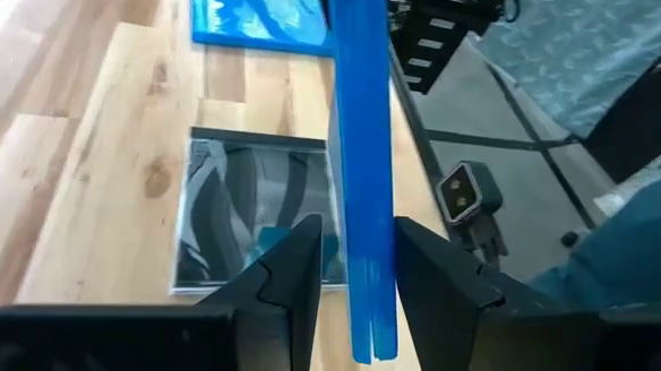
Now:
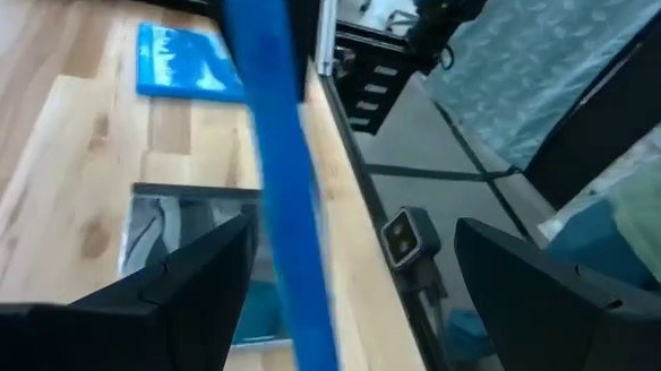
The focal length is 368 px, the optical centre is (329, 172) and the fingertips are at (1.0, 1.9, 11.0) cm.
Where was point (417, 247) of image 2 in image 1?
[476, 202]
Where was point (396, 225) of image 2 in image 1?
[454, 180]
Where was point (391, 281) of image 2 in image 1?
[447, 236]
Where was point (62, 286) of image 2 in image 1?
[130, 222]
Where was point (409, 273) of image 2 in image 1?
[464, 229]
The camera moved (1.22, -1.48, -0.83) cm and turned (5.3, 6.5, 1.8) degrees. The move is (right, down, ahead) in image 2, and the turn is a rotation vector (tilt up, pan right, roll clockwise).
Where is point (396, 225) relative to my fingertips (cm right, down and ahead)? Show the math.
In image 1: (454, 180)
Lens distortion: small
Corrected for the turn = (454, 180) rotated by (-5.3, -6.5, -1.8) degrees = (410, 210)
Disparity in y = 210 - 225 = -15 px
Pixels from centre = 210 - 172 = 38 px
Depth = (focal length × move down - pixels from centre × move ahead) / disparity = (368 × (-1.48) - 38 × (-0.83)) / (-15) = (-544.64 - (-31.54)) / (-15) = -513.1 / (-15) = 34.2 cm
Right of the camera = (x - centre x) × depth / focal length = (396 - 329) × 34.2 / 368 = 6.2 cm
Down from the camera = (y - centre y) × depth / focal length = (225 - 172) × 34.2 / 368 = 4.9 cm
Offset = (right, down, depth) - fingertips = (6.2, 4.9, 34.2) - (1.0, 1.9, 11.0) = (5.2, 3.0, 23.2) cm
Between the fingers? no
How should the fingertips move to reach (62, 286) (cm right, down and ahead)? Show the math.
In image 1: (130, 222)
Lens distortion: small, but there's too little parallax to triangulate reliably
Depth ≈ 24.6 cm
Right of the camera ≈ -18.1 cm
Down from the camera ≈ 7.8 cm
Offset = (right, down, depth) - fingertips = (-18.1, 7.8, 24.6) - (1.0, 1.9, 11.0) = (-19.1, 5.9, 13.6) cm
Between the fingers? no
